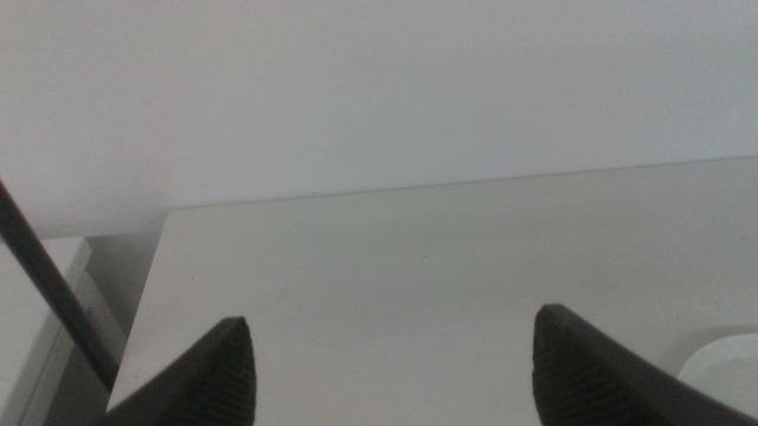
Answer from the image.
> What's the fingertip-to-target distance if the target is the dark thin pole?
Roughly 33.8 centimeters.
